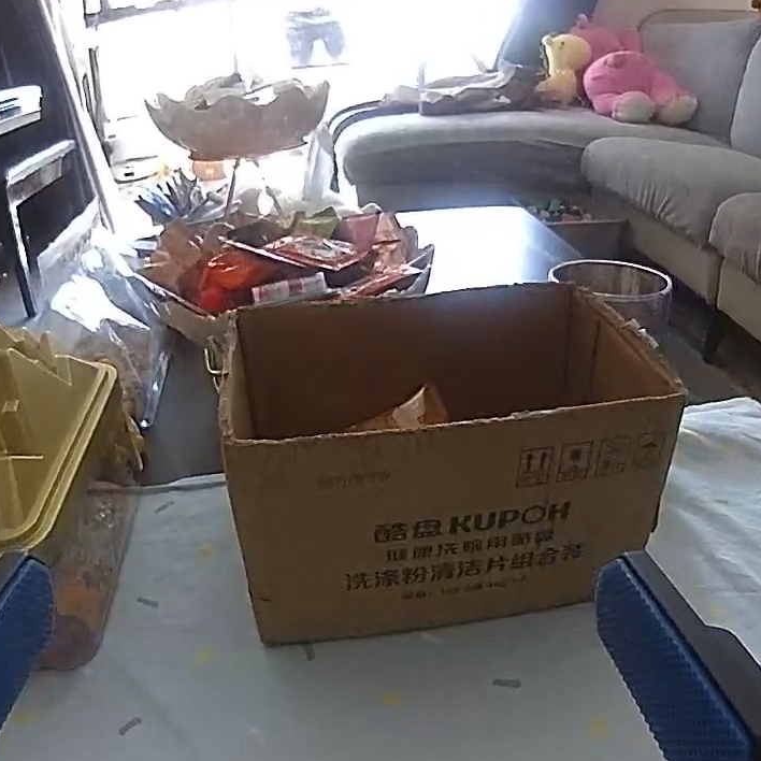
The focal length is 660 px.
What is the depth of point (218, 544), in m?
0.441
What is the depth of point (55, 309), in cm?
52.7
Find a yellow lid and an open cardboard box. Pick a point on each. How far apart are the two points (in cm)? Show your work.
Yellow lid: pixel (0, 456), depth ≈ 33.0 cm
Open cardboard box: pixel (446, 499), depth ≈ 30.8 cm
Offset in the image plane ≈ 23.6 cm
Depth offset = 33.0 - 30.8 = 2.2 cm
Total distance = sqrt(offset in the image plane^2 + depth offset^2) = sqrt(23.6^2 + 2.2^2) = 23.7 cm
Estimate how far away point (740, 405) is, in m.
0.523
